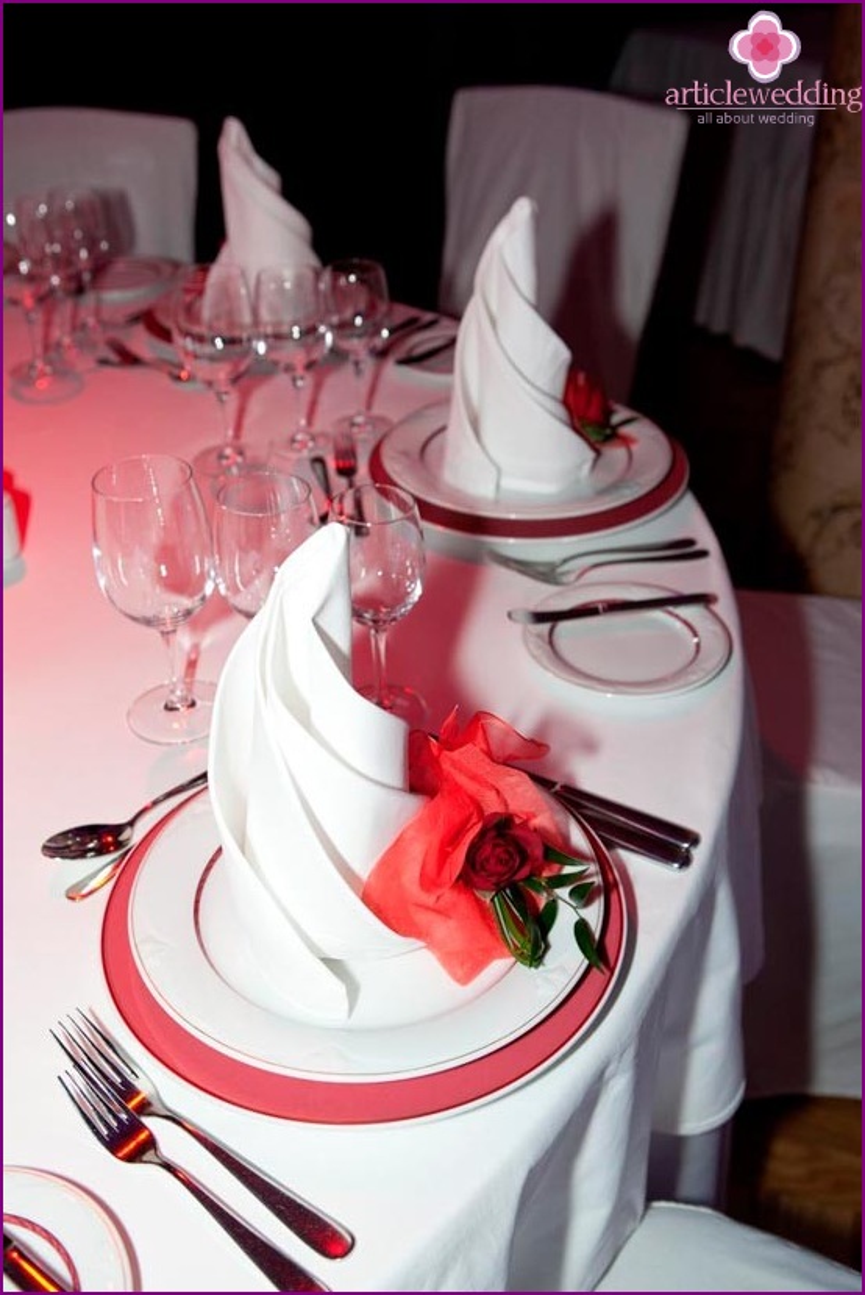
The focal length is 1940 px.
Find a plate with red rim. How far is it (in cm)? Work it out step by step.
Location: (328, 1044)
Edges: (108, 983), (576, 1039)
Size in pixels = sqrt((576 - 108)**2 + (1039 - 983)**2) = 471 px
Physical size ~ 26.7 cm
Depth = focal length * physical size / size in pixels = 1940 * 26.7 / 471 = 110.0 cm
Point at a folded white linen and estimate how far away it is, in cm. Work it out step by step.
Location: (303, 788)
Edges: (303, 544), (313, 1017)
Size in pixels = sqrt((313 - 303)**2 + (1017 - 544)**2) = 473 px
Physical size ~ 27.1 cm
Depth = focal length * physical size / size in pixels = 1940 * 27.1 / 473 = 111.2 cm
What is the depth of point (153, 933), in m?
1.175
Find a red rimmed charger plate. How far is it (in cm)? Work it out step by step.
Location: (331, 1092)
Edges: (130, 1027), (584, 1031)
Size in pixels = sqrt((584 - 130)**2 + (1031 - 1027)**2) = 454 px
Physical size ~ 25.5 cm
Depth = focal length * physical size / size in pixels = 1940 * 25.5 / 454 = 109.0 cm
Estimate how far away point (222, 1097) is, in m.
1.076
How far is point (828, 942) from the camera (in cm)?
192.7
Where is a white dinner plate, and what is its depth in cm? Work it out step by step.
Location: (386, 1002)
Edges: (133, 936), (531, 1025)
Size in pixels = sqrt((531 - 133)**2 + (1025 - 936)**2) = 408 px
Physical size ~ 23.7 cm
Depth = focal length * physical size / size in pixels = 1940 * 23.7 / 408 = 112.7 cm
